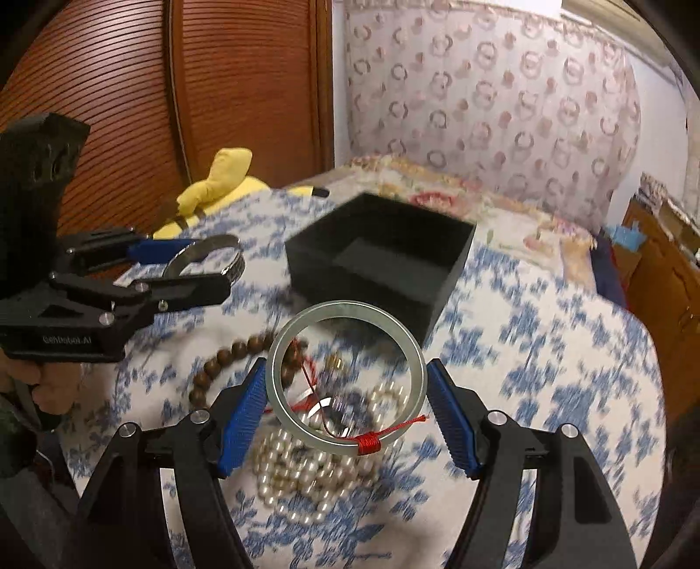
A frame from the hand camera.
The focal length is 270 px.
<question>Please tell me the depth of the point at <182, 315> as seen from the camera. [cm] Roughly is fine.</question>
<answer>23 centimetres</answer>
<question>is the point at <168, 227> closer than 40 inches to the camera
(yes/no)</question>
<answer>yes</answer>
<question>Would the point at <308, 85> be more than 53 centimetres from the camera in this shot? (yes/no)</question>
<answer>yes</answer>
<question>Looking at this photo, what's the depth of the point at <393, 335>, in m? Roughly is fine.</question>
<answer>0.13 metres</answer>
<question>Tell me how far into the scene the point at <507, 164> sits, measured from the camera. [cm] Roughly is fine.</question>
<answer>152 centimetres</answer>
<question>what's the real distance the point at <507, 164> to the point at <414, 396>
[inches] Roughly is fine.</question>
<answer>81 inches</answer>
